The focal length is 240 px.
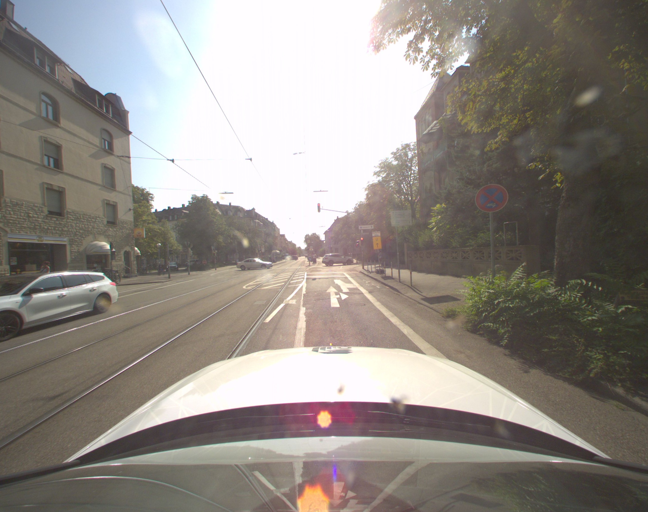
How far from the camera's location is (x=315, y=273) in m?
19.8

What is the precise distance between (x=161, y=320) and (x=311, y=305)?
405 centimetres

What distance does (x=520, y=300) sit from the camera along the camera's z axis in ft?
12.7

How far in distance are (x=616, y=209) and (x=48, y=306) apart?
14078mm

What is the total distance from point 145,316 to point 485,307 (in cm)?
852

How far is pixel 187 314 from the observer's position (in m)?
6.79

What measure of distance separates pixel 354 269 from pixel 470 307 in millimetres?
18482

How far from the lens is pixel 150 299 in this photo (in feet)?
34.8

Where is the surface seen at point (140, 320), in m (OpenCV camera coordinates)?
(-4.97, 1.71, 6.40)

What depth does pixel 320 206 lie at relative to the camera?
23454 mm

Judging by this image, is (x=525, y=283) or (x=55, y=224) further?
(x=55, y=224)

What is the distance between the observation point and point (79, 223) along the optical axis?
19.8 metres

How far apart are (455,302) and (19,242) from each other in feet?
81.9

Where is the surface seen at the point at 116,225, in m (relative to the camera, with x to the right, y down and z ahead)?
(-20.59, -2.80, 23.49)

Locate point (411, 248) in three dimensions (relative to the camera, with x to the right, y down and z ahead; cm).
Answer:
(606, -47, 1764)

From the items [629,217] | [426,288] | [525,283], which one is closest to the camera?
[525,283]

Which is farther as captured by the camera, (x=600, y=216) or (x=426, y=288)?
(x=426, y=288)

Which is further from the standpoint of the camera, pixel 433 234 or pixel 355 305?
pixel 433 234

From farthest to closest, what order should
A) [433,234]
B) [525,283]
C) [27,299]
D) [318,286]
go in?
[433,234], [318,286], [27,299], [525,283]

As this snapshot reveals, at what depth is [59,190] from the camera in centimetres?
1829

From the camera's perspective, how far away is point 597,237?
592 centimetres

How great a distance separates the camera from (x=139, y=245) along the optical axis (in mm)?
30779

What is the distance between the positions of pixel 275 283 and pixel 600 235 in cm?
1231
